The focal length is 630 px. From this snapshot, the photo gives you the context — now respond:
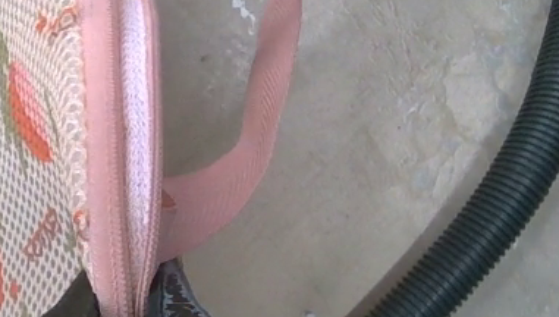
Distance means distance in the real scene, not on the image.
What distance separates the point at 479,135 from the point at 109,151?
8.89 inches

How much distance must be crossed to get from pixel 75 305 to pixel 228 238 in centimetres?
19.7

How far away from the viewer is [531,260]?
294mm

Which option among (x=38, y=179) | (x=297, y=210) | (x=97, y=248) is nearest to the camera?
(x=97, y=248)

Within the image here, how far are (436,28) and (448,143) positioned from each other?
0.059 meters

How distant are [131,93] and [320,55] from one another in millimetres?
206

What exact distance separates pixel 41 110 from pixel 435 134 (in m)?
0.208

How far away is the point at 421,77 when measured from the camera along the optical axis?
0.321 metres

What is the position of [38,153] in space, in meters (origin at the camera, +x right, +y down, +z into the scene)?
(-0.061, -0.001, 0.152)

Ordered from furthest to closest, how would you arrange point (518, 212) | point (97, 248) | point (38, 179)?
point (518, 212) → point (38, 179) → point (97, 248)

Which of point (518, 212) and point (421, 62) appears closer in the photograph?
point (518, 212)

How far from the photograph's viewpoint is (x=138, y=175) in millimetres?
125

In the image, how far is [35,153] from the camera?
6.06 inches

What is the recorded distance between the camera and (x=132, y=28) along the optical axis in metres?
0.136

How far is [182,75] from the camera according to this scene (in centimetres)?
32.5

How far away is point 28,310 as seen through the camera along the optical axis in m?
0.155

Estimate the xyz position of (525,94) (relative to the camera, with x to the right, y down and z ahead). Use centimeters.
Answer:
(10.6, -2.8, 29.8)

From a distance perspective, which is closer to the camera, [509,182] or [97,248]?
[97,248]

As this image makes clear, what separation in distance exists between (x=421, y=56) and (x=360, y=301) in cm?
12.3

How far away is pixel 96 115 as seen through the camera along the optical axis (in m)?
0.125

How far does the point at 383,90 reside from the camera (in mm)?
319

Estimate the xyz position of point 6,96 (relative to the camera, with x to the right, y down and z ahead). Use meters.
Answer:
(-0.077, -0.018, 0.169)

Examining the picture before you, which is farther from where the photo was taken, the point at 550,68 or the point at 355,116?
the point at 355,116
